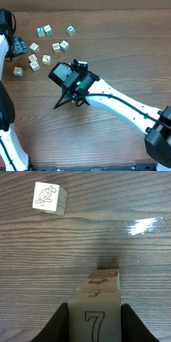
Find the distance between the tower seen at (103, 281) and the camera. Measure in centimetres. The camera is 13.0 cm from the tower seen at (103, 281).
Find the distance between the surface at (147, 244) and the camera. Measure in centimetres. The camera is 19.0 cm from the surface at (147, 244).
Find the distance between the top cube seen at (94, 322) and the camera. Measure in centimetres. The camera is 7.8 cm from the top cube seen at (94, 322).
Find the distance between the surface at (101, 224) and the camera. Measure in centimetres. The camera is 20.1 cm from the surface at (101, 224).
Find the distance between the surface at (132, 271) and the camera. Measure in centimetres. The camera is 19.7 cm from the surface at (132, 271).
Find the distance between the surface at (45, 213) and the camera. Measure in centimetres. The camera is 21.8 cm from the surface at (45, 213).
Which has the larger depth value, the surface at (167, 262) or the surface at (66, 299)? The more distant is the surface at (66, 299).
What's the depth of the surface at (67, 227) in this frame? Measure in centimetres. 21.2 cm.
